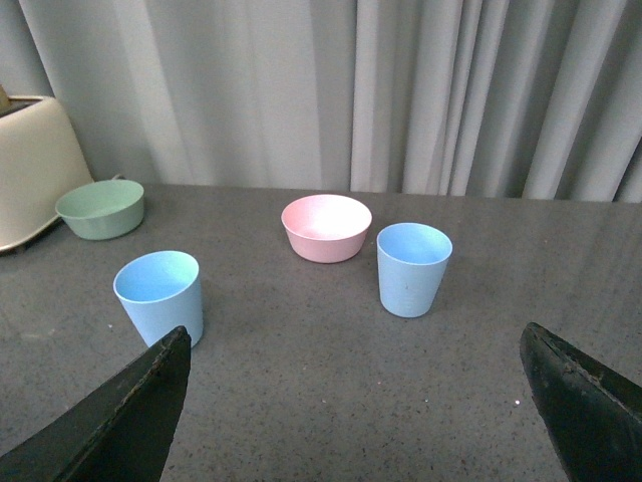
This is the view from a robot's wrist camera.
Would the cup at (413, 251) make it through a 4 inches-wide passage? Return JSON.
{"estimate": true}
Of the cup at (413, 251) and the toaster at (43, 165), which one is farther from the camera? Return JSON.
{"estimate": "toaster"}
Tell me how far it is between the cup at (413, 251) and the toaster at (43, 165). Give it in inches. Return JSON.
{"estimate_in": 21.9}
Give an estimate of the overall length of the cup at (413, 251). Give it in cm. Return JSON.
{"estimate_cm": 10.3}
